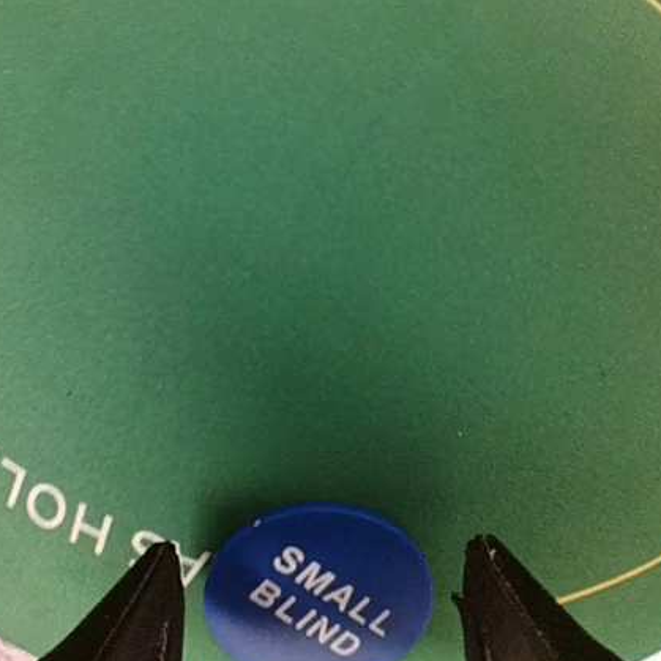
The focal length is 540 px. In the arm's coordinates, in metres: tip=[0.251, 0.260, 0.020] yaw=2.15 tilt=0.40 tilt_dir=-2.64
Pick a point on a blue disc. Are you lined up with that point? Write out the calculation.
Blue disc: at (319, 590)
Spot straight below the gripper: (323, 557)
Error right in the image: about -0.001 m
Error up in the image: about -0.008 m
Image right, in the arm's axes = (cos(yaw), sin(yaw)) = (cos(2.15), sin(2.15)) = (-0.547, 0.837)
Image up, in the arm's axes = (-sin(yaw), cos(yaw)) = (-0.837, -0.547)
Move = error right * image right + error up * image up = -0.001 * (-0.547, 0.837) + (-0.008) * (-0.837, -0.547) = (0.007, 0.004) m
Goal = tip + move = (0.251, 0.260) + (0.007, 0.004) = (0.258, 0.264) m
Length of the move = sqrt(0.007^2 + 0.004^2) = 0.008 m
Lined up (within 0.02 m)? 0.008 < 0.02, so yes
